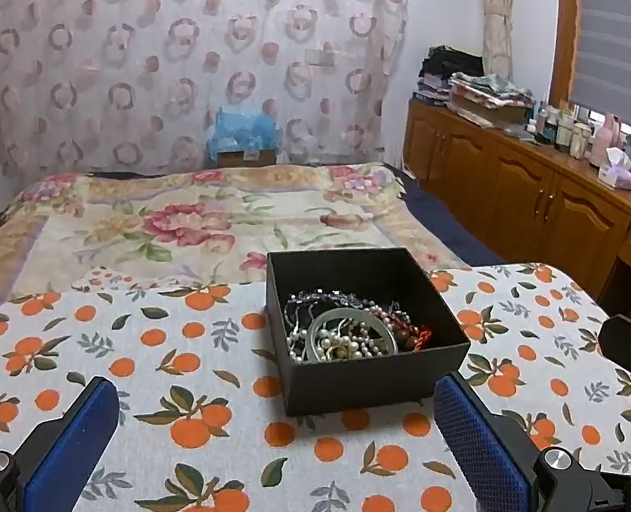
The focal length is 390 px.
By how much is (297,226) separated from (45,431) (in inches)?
41.66

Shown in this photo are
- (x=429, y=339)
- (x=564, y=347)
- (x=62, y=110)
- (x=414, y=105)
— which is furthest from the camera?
(x=414, y=105)

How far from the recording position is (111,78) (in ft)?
5.482

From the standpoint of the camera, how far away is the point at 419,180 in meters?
2.285

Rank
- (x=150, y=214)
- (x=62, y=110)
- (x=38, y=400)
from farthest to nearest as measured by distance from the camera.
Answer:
(x=62, y=110) > (x=150, y=214) > (x=38, y=400)

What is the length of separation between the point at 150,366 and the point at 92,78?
77.00 inches

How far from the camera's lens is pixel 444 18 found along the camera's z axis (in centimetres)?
198.3

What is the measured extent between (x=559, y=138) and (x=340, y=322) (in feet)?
5.899

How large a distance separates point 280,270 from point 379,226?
87.8 centimetres

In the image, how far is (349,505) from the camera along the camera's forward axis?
204 mm

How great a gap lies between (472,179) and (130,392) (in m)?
1.850

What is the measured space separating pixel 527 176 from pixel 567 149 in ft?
1.123

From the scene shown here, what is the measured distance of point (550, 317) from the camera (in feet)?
1.249

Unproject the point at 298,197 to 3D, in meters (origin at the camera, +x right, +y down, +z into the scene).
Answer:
(-0.057, -0.197, 1.316)

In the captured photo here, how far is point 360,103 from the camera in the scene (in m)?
2.114

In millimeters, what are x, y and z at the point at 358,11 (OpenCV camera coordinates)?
(263, -1338, 1852)

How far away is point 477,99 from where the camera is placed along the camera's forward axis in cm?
165.8

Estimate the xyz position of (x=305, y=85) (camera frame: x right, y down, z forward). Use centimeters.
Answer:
(-4.1, -93.7, 201.6)

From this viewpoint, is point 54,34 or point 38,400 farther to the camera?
point 54,34

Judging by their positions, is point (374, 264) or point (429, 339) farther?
point (374, 264)

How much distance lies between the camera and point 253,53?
186.6 cm

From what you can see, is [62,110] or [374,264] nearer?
[374,264]

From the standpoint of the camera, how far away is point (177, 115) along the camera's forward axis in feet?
6.204
